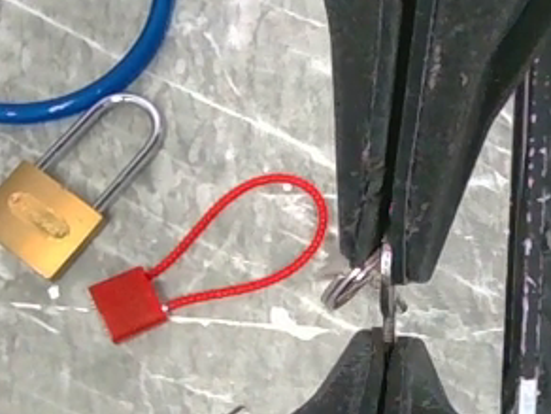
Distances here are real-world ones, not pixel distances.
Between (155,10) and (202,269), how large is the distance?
0.162 meters

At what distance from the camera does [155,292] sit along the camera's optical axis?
0.460 metres

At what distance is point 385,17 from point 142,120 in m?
0.419

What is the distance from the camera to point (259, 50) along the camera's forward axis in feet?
1.702

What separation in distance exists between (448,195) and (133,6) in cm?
44.8

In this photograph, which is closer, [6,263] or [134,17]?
[6,263]

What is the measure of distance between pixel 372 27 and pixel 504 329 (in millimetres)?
390

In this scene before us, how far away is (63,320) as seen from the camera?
0.476 m

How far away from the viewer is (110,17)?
53.0cm

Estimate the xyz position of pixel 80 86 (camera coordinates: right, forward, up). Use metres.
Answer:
(-0.112, 0.518, 0.071)

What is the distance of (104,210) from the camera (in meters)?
0.494

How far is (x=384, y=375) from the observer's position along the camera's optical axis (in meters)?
0.117

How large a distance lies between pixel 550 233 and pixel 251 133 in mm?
189

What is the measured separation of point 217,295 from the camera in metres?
0.472

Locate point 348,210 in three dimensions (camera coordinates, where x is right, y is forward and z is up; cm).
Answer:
(1.1, 12.1, -0.1)

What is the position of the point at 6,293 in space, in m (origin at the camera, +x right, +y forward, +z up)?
(-0.145, 0.483, -0.049)

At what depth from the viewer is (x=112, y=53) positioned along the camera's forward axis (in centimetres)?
52.4

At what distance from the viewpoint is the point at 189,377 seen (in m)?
0.462

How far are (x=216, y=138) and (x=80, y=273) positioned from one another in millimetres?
109

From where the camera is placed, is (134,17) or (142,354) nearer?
(142,354)
